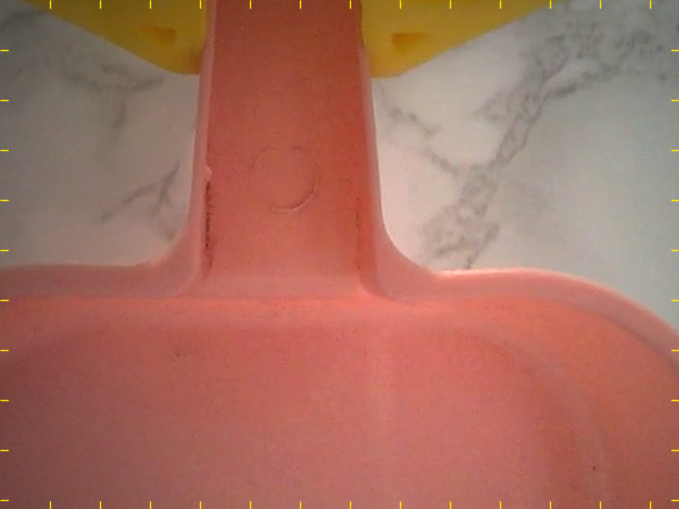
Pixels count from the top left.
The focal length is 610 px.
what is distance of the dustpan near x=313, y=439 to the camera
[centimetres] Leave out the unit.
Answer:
11.7
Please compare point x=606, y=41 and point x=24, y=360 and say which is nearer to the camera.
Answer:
point x=24, y=360
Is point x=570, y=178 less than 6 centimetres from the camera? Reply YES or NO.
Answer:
NO
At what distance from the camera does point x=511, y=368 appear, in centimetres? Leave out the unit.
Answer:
12.2
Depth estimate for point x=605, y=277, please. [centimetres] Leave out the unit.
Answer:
15.0
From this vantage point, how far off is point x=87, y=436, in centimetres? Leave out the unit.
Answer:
10.9
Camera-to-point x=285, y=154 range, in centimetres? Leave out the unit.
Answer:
8.5
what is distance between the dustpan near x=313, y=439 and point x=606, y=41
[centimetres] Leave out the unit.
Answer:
11.7
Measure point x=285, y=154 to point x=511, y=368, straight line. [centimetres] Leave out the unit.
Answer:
6.5
